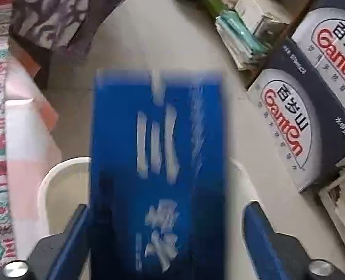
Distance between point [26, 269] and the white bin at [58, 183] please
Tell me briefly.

Around 18.2cm, point to point.

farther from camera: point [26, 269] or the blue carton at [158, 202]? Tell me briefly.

Probably the blue carton at [158, 202].

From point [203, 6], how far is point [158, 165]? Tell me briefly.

Approximately 120.6cm.

